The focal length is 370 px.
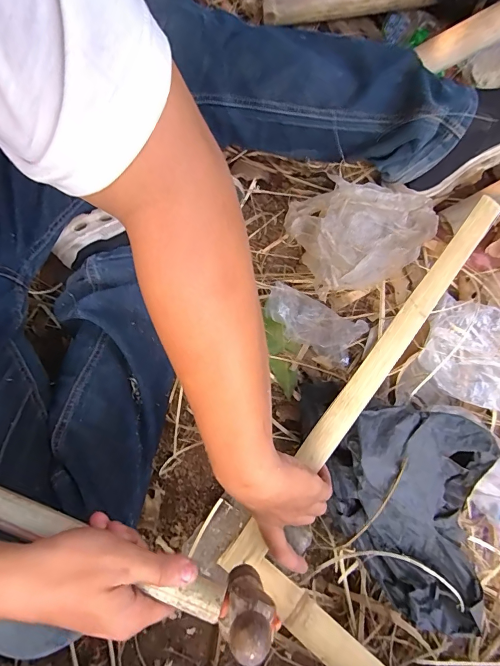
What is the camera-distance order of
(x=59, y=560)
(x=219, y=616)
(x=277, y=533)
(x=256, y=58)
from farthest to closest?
(x=256, y=58), (x=277, y=533), (x=219, y=616), (x=59, y=560)

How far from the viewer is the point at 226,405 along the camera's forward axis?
0.825ft

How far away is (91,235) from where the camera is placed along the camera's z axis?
482 mm

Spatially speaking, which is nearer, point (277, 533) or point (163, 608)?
point (163, 608)

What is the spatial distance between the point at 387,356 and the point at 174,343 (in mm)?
278

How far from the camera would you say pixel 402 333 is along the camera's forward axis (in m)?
0.427

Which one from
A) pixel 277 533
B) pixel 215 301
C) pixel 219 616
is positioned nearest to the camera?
pixel 215 301

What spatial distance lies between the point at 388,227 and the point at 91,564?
1.692 ft

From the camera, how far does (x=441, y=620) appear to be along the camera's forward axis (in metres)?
0.381

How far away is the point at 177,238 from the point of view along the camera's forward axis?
19.4 centimetres

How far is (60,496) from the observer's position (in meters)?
0.329

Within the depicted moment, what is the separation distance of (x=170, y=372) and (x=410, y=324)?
0.293 meters

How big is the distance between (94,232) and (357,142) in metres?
0.385

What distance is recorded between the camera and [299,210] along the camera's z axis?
1.760 feet

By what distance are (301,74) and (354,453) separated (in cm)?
48.5

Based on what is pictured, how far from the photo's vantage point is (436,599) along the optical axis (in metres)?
0.387

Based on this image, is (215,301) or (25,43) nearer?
(25,43)

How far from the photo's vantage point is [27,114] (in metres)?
0.157

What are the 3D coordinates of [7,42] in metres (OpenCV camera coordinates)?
(-0.090, -0.108, 0.139)

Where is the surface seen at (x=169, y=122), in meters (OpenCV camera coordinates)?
(-0.037, -0.098, 0.175)

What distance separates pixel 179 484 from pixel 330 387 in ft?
0.724

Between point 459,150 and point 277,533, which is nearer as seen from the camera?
point 277,533

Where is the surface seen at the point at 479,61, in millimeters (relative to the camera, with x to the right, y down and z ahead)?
(357, -422, 580)
